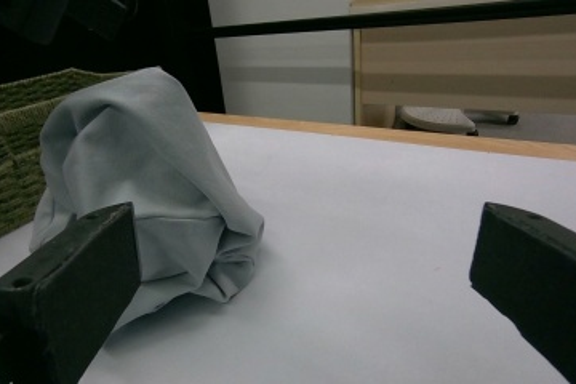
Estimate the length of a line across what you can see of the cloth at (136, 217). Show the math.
Actual span ≈ 14.1 cm
Endpoints: (65, 100), (183, 293)
Span in the image = √((183 - 65)² + (293 - 100)²) = 226 px
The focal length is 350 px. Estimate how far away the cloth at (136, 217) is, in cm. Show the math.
Depth = focal length × actual span / span in the image = 350 × 14.1 / 226 = 21.8 cm
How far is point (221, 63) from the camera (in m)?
1.832
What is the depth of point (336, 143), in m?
0.482
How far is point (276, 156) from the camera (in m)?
0.472
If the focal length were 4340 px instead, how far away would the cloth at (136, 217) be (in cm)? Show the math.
Depth = focal length × actual span / span in the image = 4340 × 14.1 / 226 = 270.8 cm
